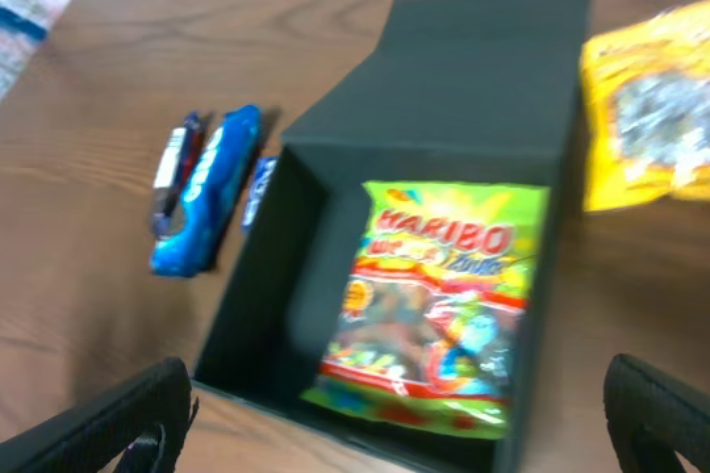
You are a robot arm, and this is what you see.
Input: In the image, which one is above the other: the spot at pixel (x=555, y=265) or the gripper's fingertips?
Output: The spot at pixel (x=555, y=265).
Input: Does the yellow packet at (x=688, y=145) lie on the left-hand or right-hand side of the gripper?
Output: Right.
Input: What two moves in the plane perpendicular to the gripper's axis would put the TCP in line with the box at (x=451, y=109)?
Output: 0.042 m to the right; 0.025 m up.
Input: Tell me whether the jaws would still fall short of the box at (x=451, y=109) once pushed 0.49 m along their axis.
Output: No.
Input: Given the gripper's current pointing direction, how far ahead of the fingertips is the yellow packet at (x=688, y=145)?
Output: 0.201 m.
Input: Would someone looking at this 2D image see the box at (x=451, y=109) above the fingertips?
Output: Yes.
